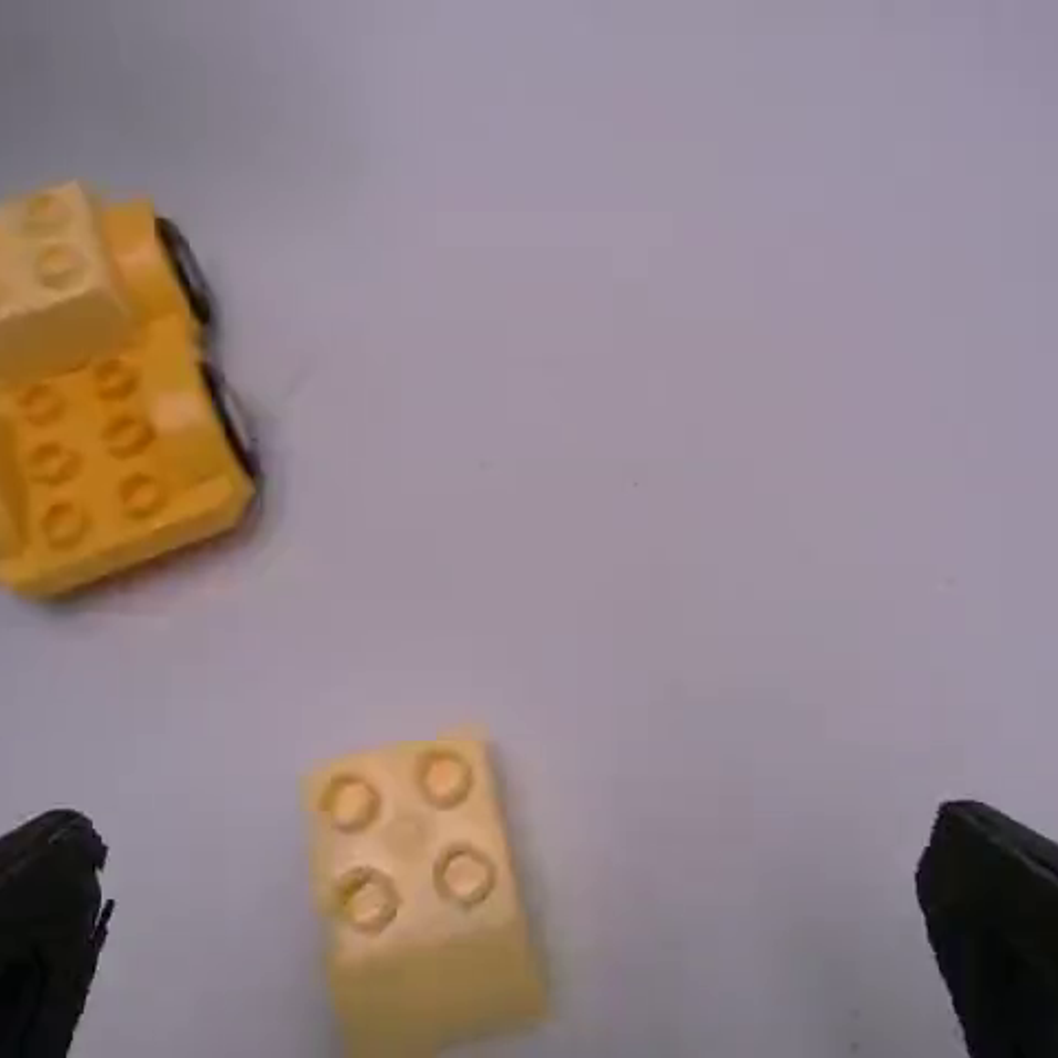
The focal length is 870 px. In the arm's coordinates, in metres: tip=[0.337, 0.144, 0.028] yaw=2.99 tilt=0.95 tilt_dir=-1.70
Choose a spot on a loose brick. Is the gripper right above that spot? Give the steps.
Loose brick: at (430, 900)
Spot straight below the gripper: (529, 903)
Offset right in the picture ≈ -0.015 m
Offset up in the picture ≈ 0.001 m
Picture right, in the arm's axes = (cos(yaw), sin(yaw)) = (cos(2.99), sin(2.99)) = (-0.989, 0.151)
Picture up, in the arm's axes = (-sin(yaw), cos(yaw)) = (-0.151, -0.989)
Move = offset right · picture right + offset up · picture up = -0.015 · (-0.989, 0.151) + 0.001 · (-0.151, -0.989) = (0.015, -0.003) m
Goal = tip + move = (0.337, 0.144) + (0.015, -0.003) = (0.352, 0.141) m
Length of the move = √(0.015² + (-0.003)²) = 0.015 m
Lined up (within 0.02 m)? 0.015 < 0.02, so yes
